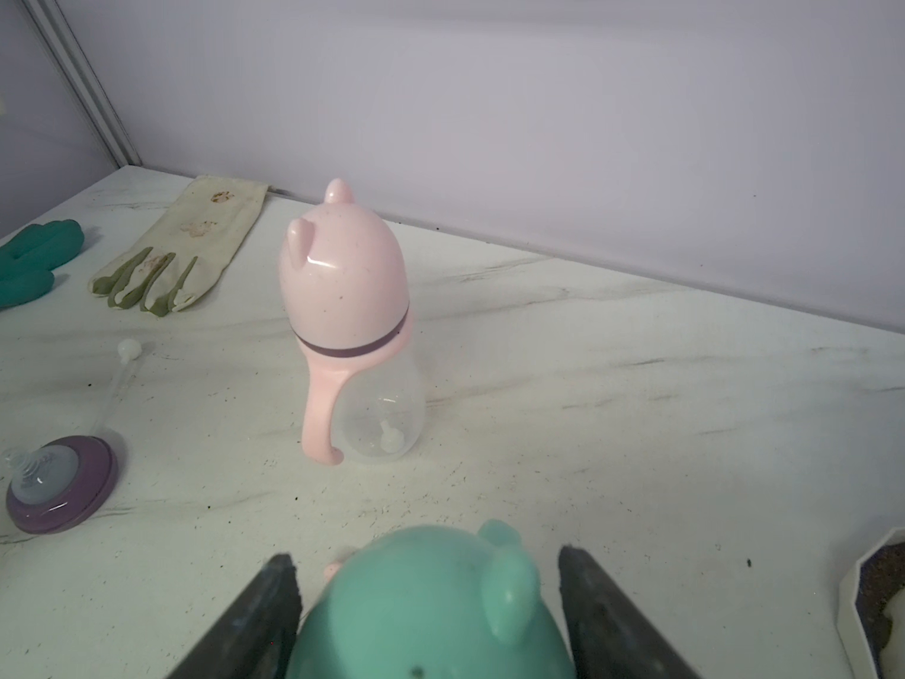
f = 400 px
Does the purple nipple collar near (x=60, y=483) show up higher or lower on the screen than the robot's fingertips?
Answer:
higher
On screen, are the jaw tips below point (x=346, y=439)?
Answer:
yes
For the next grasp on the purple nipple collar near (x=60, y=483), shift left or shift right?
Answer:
left
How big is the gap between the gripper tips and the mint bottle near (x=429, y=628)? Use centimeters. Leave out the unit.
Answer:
2.6
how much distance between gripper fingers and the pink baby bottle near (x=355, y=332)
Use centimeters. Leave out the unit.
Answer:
12.4
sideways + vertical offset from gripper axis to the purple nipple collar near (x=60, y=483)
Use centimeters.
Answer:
left: 26.0; down: 11.9
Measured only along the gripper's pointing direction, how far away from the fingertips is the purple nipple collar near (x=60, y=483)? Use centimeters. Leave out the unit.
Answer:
14.7
